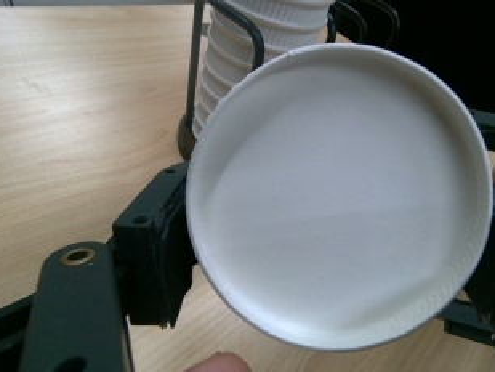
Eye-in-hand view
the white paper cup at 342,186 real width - 0.068 meters
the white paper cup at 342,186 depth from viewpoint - 0.082 meters
